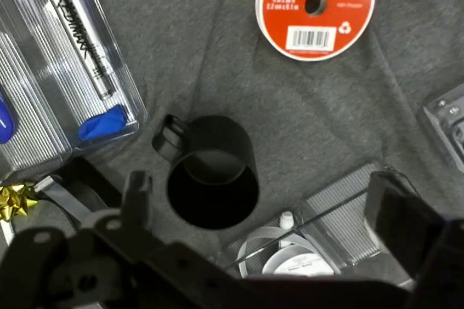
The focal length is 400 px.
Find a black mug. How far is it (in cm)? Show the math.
Position in the image: (212, 186)
Edges: (195, 119), (226, 228)
Apparent size = √((226 - 195)² + (228 - 119)²) = 113 px
True size ≈ 11.5 cm
Depth = focal length × true size / apparent size = 400 × 11.5 / 113 = 40.7 cm
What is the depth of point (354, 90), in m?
0.407
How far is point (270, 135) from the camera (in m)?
0.437
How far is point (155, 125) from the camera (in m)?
0.437
